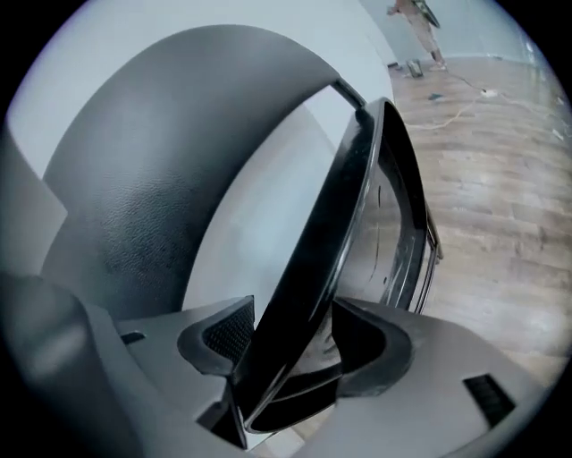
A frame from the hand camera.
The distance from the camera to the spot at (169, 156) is 109 millimeters.
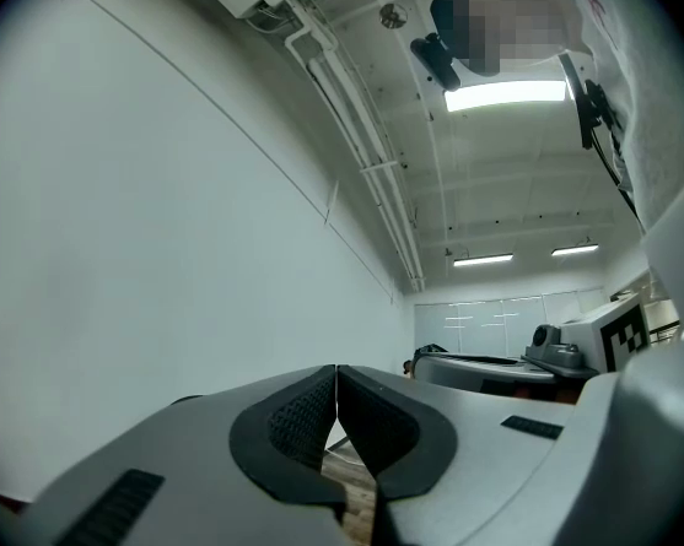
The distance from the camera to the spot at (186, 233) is 601 millimeters.
